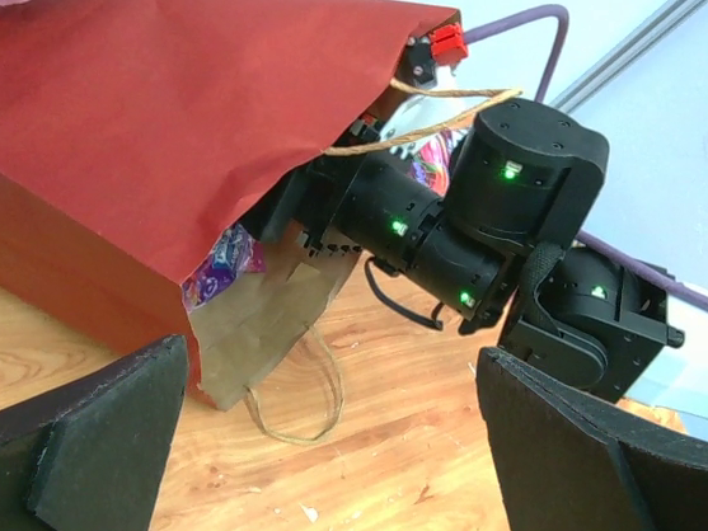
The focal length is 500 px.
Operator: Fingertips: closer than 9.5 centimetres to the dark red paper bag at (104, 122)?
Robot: no
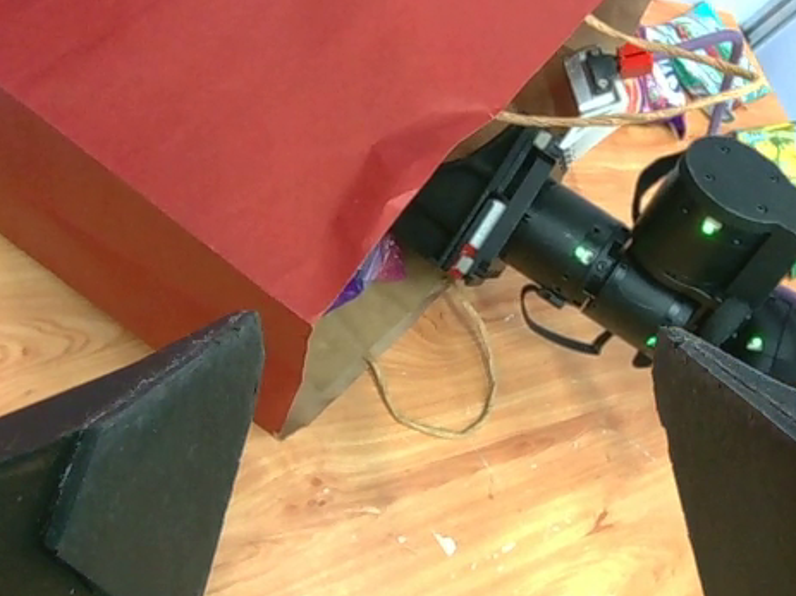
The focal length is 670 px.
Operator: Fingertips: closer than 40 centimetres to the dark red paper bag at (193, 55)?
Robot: yes
